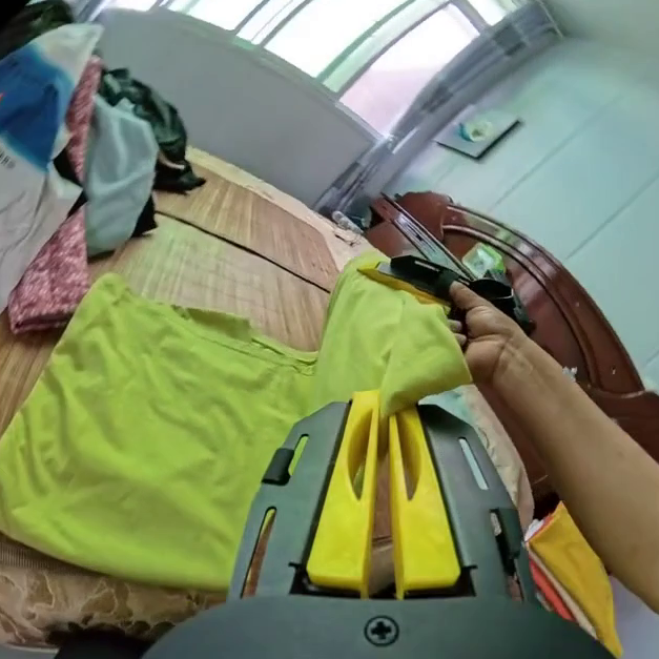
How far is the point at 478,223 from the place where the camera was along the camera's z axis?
1.73m

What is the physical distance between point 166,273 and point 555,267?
1.61m

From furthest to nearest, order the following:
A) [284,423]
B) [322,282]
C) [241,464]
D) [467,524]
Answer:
1. [322,282]
2. [284,423]
3. [241,464]
4. [467,524]

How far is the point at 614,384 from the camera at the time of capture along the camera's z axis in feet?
2.70

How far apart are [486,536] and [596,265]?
172.5 centimetres

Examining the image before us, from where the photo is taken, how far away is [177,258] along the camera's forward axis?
2.292 ft

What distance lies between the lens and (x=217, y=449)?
1.198 ft

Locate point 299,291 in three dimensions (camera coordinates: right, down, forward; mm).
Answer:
(-98, -122, 964)

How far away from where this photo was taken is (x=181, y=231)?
0.80 m

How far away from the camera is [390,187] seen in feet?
9.16

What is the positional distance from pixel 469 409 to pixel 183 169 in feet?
4.47

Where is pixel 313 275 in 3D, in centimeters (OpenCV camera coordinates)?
(-6.2, -20.4, 113.9)

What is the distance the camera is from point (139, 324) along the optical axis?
0.44m

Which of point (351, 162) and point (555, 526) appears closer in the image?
point (555, 526)

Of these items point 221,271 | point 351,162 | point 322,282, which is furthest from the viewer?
point 351,162

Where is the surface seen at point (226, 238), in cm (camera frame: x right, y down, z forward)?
(-33.0, -29.9, 92.7)

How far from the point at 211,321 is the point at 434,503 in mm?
557

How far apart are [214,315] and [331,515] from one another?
549 millimetres

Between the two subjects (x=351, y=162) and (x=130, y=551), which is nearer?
(x=130, y=551)

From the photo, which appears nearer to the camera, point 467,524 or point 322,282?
point 467,524

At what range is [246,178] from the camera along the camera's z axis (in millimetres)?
1683

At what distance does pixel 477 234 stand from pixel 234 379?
1.75 meters

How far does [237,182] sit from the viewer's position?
150.8cm
